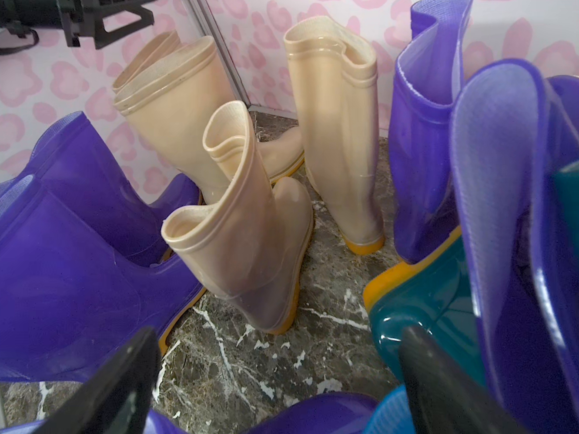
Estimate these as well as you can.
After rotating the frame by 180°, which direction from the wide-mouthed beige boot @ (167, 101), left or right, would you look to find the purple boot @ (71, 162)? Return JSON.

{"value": "right"}

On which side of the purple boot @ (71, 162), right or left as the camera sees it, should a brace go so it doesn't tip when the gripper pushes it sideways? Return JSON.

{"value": "left"}

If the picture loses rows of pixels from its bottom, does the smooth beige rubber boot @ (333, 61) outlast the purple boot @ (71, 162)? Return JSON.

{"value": "yes"}

